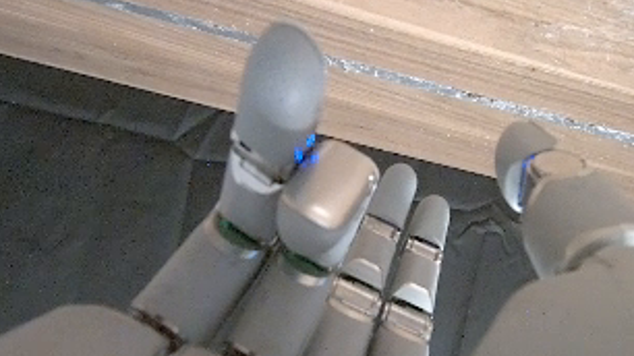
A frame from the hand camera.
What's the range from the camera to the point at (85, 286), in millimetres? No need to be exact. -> 586
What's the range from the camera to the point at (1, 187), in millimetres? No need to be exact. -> 604
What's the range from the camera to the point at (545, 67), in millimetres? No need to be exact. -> 285
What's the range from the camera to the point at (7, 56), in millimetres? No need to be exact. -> 616
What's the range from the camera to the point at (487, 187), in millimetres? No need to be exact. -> 613
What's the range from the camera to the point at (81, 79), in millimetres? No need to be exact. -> 618
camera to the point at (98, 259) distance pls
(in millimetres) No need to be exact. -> 591
